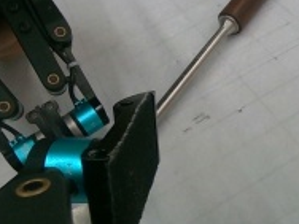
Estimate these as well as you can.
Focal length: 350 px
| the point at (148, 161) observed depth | 9.6 cm |
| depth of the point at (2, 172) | 20.7 cm |
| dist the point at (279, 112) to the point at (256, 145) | 2.2 cm |
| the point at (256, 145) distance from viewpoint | 16.0 cm |
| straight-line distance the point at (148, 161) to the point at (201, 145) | 8.0 cm |
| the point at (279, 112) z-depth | 16.7 cm |
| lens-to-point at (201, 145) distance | 17.1 cm |
